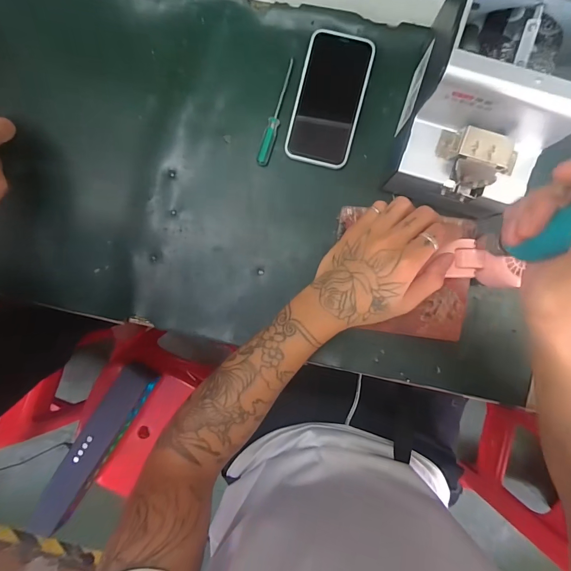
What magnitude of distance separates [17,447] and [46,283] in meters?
0.955

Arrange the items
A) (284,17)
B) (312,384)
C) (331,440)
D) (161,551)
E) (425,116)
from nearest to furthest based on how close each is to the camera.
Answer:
1. (161,551)
2. (425,116)
3. (284,17)
4. (331,440)
5. (312,384)

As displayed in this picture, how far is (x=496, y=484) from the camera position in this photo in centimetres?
96.5

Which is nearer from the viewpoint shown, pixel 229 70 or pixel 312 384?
pixel 229 70

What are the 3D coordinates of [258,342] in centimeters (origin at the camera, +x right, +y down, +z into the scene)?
(-2.8, 6.0, 37.4)

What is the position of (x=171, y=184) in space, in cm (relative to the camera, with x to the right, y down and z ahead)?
(-13.7, -12.2, 43.3)

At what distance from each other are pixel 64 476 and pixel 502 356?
30.13 inches

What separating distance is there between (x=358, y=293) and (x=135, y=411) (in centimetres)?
57.1

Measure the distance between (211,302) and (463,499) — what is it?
3.967ft

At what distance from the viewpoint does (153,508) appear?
327 millimetres

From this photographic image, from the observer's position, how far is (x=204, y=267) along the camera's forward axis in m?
0.441

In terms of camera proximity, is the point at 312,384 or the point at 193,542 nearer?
the point at 193,542

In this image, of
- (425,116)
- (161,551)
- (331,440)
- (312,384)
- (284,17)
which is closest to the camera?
(161,551)

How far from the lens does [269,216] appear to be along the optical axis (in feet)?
1.439

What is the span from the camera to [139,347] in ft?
2.814

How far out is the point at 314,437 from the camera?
515 mm

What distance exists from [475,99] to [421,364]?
11.08 inches

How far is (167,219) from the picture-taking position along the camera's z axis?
0.438m

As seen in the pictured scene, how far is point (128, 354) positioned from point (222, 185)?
0.587 meters

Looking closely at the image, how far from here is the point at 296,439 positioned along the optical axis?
1.706 feet

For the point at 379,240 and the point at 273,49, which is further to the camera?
the point at 273,49

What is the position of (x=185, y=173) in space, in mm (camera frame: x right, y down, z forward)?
(-121, -135, 432)

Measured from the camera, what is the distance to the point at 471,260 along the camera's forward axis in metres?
0.366
